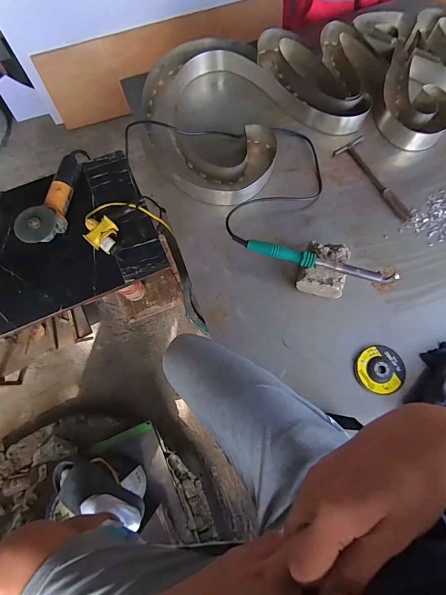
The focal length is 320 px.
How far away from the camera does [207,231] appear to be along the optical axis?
27.33 inches

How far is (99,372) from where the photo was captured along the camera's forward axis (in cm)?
138.4

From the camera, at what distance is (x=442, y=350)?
60.8cm

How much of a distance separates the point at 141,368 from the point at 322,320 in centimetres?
98.7

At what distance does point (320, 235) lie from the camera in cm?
68.9

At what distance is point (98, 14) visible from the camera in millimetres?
1451

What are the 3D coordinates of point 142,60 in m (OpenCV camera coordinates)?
(-0.408, -1.206, 1.628)

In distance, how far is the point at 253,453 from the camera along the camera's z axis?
1.578 ft

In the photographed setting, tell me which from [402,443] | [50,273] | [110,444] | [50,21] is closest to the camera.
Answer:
[402,443]

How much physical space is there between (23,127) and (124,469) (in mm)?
1744

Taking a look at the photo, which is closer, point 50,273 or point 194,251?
point 194,251

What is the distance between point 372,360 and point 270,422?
261 mm

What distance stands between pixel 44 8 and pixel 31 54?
0.19m

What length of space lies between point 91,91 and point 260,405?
1.83 m

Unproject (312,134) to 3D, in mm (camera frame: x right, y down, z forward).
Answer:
(213, -389, 763)

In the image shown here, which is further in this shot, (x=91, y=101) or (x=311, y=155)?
(x=91, y=101)

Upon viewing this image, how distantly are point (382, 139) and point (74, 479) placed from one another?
1.17 metres

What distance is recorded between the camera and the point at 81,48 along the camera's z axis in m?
1.51

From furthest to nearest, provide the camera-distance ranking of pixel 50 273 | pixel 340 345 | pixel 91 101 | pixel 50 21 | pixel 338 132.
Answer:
pixel 91 101 → pixel 50 21 → pixel 50 273 → pixel 338 132 → pixel 340 345

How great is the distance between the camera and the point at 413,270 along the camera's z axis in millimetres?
663

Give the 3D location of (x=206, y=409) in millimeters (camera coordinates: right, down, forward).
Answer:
(-27, 185, 532)

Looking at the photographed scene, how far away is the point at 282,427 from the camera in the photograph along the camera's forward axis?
0.47 meters

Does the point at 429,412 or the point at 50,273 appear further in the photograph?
the point at 50,273
